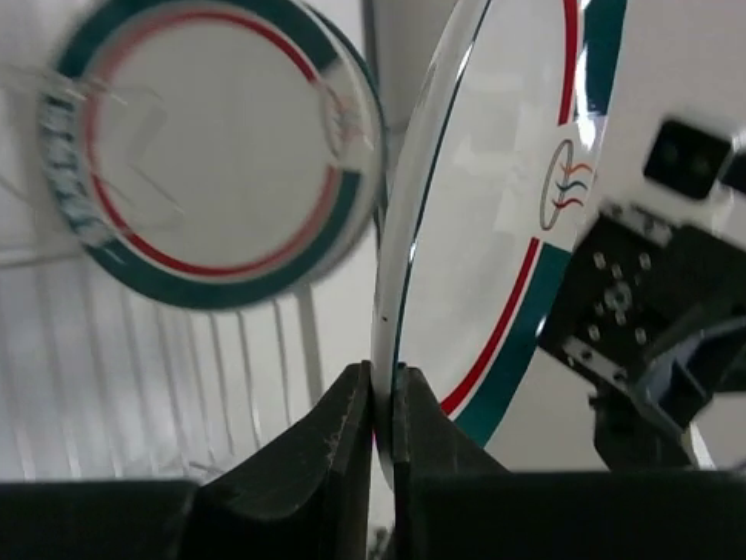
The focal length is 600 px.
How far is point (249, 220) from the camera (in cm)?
38.7
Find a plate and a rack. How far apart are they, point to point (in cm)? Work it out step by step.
Plate: pixel (211, 156), depth ≈ 38.6 cm
Rack: pixel (54, 374), depth ≈ 37.7 cm
Offset in the image plane ≈ 17.0 cm
Depth offset = 38.6 − 37.7 = 0.9 cm
Total distance = √(offset in the image plane² + depth offset²) = √(17.0² + 0.9²) = 17.0 cm
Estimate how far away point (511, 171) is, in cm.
19.2
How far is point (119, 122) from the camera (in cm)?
37.8
